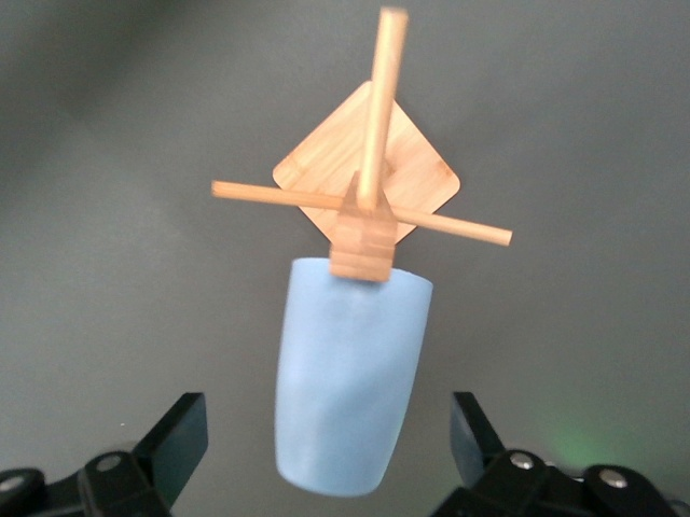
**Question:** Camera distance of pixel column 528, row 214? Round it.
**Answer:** ~0.51 metres

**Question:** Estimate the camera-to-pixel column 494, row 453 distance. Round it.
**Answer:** ~0.11 metres

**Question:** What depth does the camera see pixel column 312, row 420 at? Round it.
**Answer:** ~0.19 metres

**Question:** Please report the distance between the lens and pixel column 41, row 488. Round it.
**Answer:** ~0.10 metres

